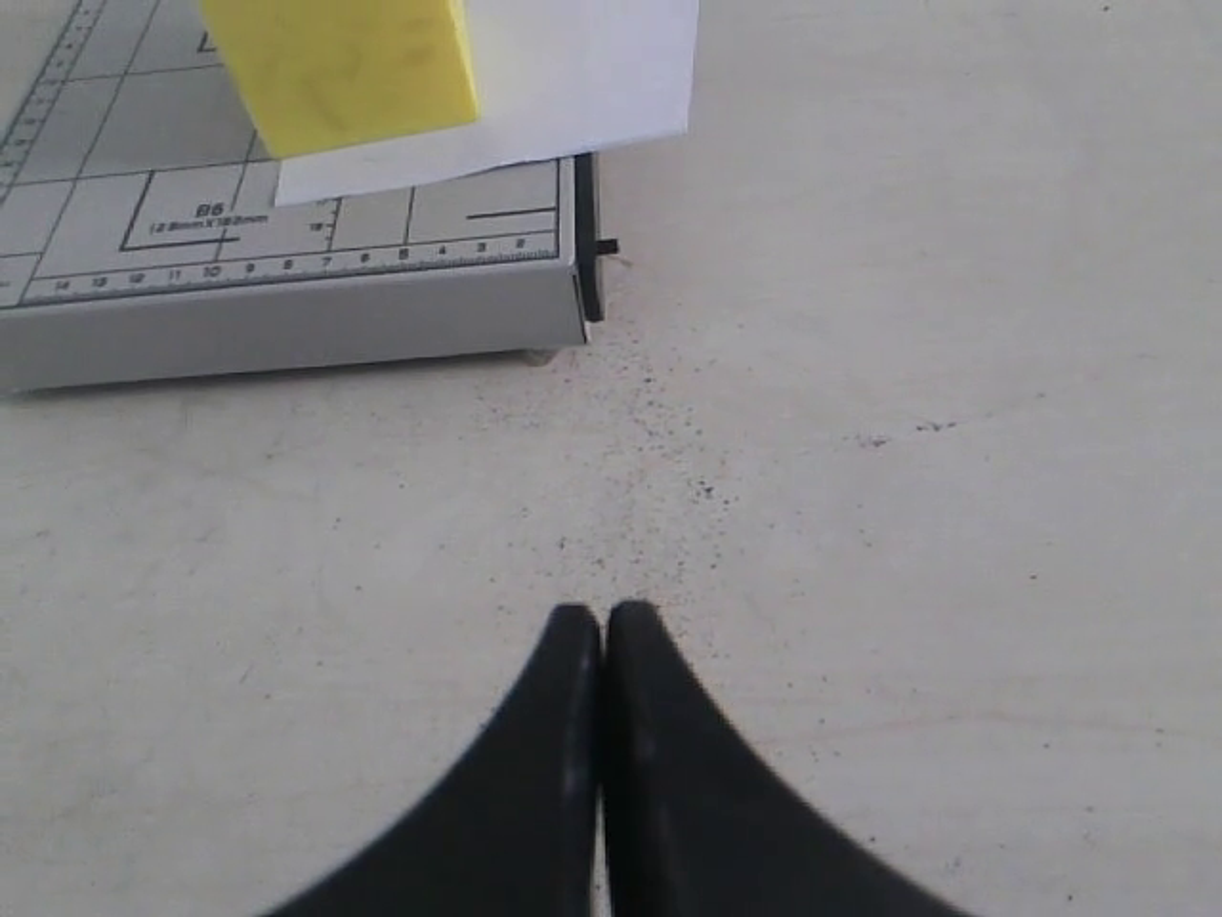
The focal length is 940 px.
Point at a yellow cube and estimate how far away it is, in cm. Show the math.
Pixel: (333, 75)
Edges: (235, 80), (468, 46)
Span in pixels = sqrt((468 - 235)^2 + (80 - 46)^2) = 235 px
Real span ≈ 6.1 cm
Distance = focal length * real span / span in pixels = 940 * 6.1 / 235 = 24.4 cm
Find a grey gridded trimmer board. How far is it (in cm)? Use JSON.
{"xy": [155, 266], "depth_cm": 24.7}
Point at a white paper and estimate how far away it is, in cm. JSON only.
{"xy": [575, 75], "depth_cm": 27.7}
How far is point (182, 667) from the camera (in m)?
0.221
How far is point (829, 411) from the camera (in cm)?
24.2
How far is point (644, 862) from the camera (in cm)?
6.9
